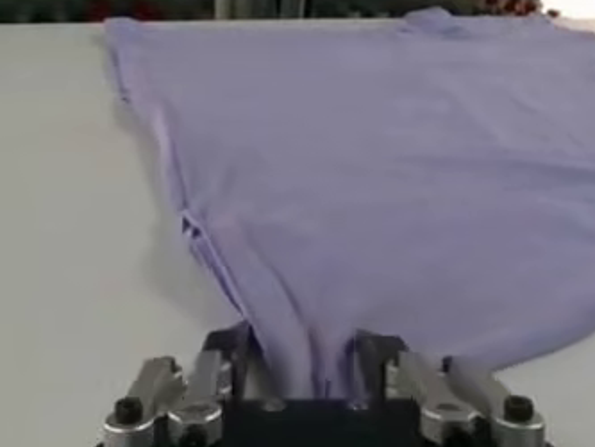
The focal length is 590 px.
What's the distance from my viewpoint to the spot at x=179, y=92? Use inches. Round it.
Roughly 16 inches.

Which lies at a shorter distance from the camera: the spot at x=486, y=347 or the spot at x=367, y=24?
The spot at x=486, y=347, by the look of it.

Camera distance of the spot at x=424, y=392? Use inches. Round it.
Looks like 7 inches.

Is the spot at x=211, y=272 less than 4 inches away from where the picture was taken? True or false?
false

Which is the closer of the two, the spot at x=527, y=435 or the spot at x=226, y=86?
Pretty sure it's the spot at x=527, y=435.

